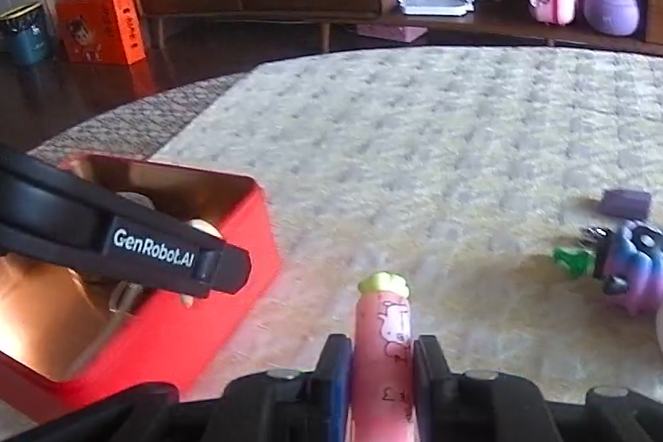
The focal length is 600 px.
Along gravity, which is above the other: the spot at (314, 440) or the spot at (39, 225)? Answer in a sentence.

The spot at (39, 225) is higher.

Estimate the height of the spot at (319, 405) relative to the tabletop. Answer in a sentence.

It's 6.4 inches up.

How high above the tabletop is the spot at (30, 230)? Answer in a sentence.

It's 7.4 inches up.

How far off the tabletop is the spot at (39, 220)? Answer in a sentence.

Its height is 7.4 inches.

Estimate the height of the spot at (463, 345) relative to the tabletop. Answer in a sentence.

Its height is 0.0 inches.

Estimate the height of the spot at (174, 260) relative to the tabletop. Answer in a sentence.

It's 6.5 inches up.

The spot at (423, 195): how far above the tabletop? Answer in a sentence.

Its height is 0.0 inches.

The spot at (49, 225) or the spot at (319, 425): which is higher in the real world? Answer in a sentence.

It's the spot at (49, 225).

